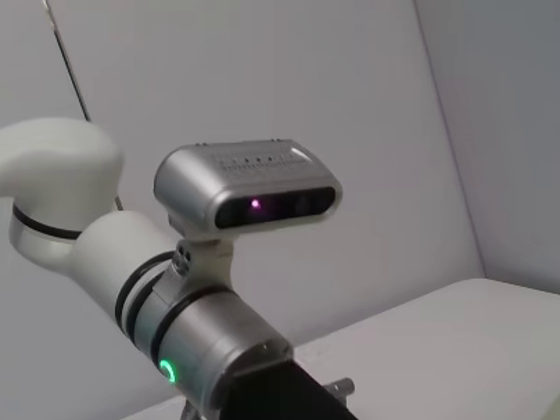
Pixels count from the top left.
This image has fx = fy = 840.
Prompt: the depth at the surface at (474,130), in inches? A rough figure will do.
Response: 35 inches

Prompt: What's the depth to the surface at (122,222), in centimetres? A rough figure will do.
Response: 50 centimetres

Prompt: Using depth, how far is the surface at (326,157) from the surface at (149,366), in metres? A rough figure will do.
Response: 0.29 metres

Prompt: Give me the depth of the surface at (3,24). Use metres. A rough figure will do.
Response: 0.79 metres

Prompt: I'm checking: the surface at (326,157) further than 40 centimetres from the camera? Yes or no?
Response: yes

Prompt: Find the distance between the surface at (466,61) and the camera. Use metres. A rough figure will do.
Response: 0.86 metres

